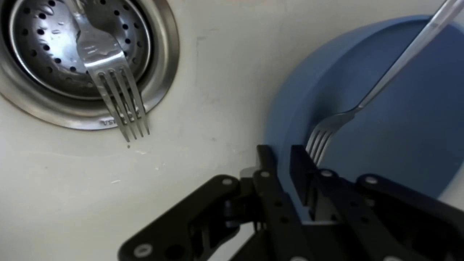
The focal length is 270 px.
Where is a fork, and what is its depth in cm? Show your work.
Pixel: (100, 52)
Edge pixels: (90, 75), (125, 57)
Span in the image = √((125 - 90)² + (75 - 57)²) = 39 px
Physical span ≈ 2.5 cm
Distance = focal length × physical span / span in the image = 270 × 2.5 / 39 = 17.3 cm
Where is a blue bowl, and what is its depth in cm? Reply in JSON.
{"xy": [400, 142], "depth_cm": 23.2}
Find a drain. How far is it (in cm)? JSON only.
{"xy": [47, 84], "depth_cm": 16.9}
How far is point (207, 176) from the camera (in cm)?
23.2
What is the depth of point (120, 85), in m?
0.18
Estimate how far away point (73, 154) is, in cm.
18.6
